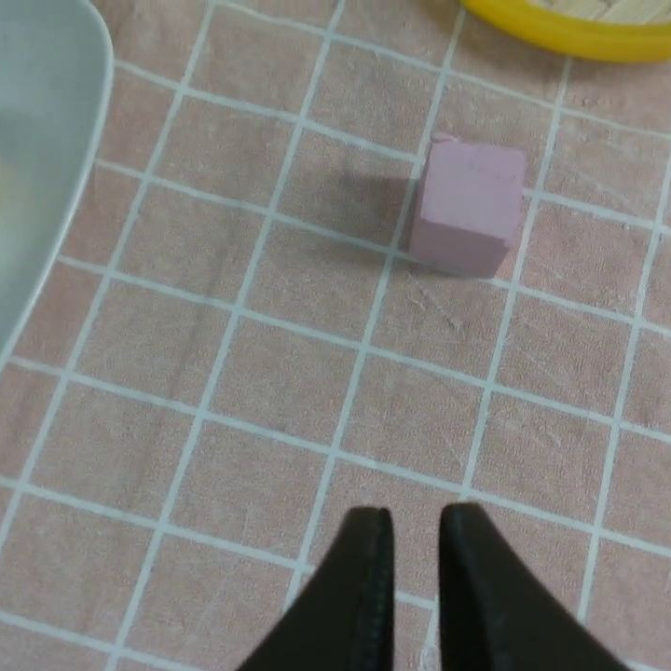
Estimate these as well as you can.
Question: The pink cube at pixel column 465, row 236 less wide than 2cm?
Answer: No

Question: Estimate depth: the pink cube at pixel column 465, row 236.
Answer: Approximately 29.0cm

